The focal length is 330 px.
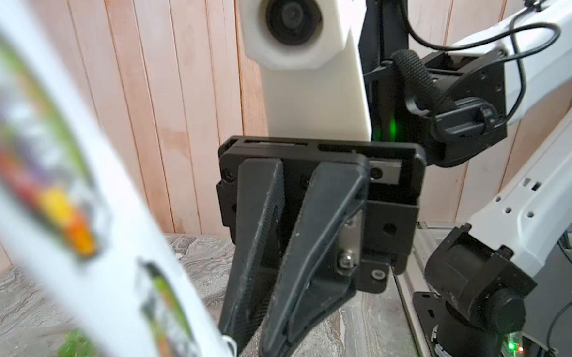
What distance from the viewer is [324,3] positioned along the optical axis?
0.115 metres

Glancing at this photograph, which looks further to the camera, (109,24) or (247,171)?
(109,24)

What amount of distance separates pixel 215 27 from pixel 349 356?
533 millimetres

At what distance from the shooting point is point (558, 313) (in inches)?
18.05

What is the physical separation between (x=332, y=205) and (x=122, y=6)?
0.631 meters

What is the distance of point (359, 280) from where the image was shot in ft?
0.506

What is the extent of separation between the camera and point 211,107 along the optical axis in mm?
634

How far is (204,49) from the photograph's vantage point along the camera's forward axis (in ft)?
1.979

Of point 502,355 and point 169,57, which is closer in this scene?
point 502,355

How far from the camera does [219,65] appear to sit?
60.9 cm

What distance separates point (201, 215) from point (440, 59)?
55.6 cm

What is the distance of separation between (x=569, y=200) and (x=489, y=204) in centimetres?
6.0

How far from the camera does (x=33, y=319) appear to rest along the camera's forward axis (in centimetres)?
44.2

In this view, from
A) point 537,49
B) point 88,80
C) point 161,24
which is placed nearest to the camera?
point 537,49

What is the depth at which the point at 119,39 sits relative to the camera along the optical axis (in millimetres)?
608

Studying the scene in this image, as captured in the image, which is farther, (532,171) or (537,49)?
(532,171)

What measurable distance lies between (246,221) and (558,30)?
10.97 inches

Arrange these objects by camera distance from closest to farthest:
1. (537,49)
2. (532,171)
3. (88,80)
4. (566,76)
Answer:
1. (537,49)
2. (566,76)
3. (532,171)
4. (88,80)

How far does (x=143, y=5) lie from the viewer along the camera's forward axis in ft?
1.930

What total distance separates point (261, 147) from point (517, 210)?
0.979ft

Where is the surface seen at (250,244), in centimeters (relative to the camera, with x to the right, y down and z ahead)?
(-1.5, 2.4, 12.5)

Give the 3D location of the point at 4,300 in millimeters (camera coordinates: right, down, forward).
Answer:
(-469, 189, 478)

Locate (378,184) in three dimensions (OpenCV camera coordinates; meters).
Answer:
(0.039, 0.003, 0.148)
